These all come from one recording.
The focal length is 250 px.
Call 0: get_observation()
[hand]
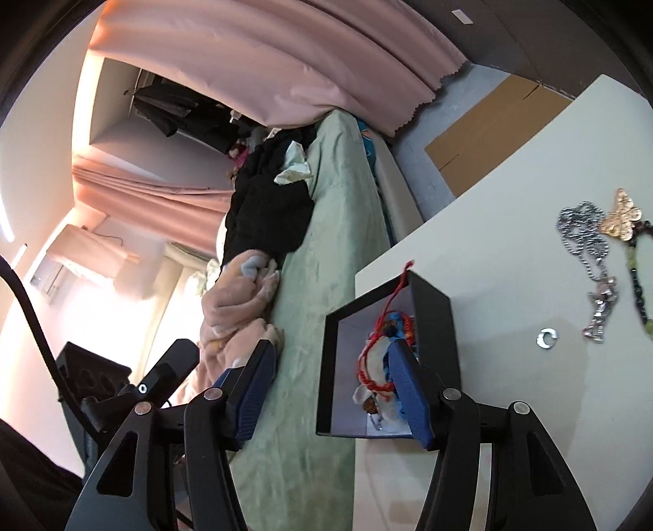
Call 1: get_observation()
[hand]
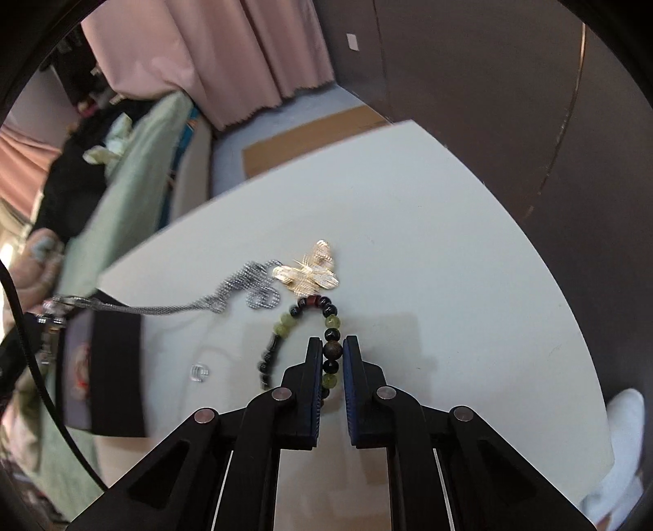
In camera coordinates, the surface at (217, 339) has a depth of 0.16 meters.
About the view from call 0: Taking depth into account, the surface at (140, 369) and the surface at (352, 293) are 2.14 meters apart.
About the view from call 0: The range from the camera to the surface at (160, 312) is 1.81 meters.
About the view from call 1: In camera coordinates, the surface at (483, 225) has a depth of 0.15 meters.
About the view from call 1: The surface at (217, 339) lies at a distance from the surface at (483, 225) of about 0.20 meters.
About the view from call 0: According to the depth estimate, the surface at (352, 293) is 0.34 meters from the camera.
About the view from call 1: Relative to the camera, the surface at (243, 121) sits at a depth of 1.23 meters.
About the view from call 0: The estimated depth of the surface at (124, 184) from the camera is 1.44 meters.
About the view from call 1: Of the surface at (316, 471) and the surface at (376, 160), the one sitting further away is the surface at (376, 160).
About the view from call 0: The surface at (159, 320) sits 1.79 meters from the camera.
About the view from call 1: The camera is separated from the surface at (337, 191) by 0.19 meters.
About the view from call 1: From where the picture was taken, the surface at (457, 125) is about 0.52 meters away.
